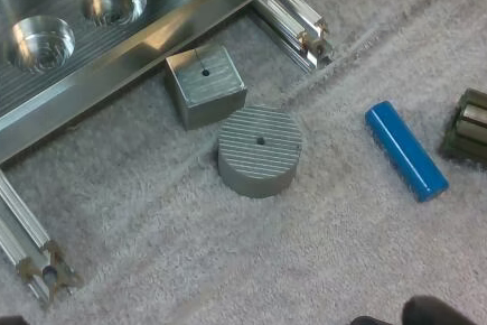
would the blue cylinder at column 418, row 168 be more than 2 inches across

No.

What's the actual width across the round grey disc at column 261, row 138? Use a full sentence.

The breadth of the round grey disc at column 261, row 138 is about 4.7 centimetres.

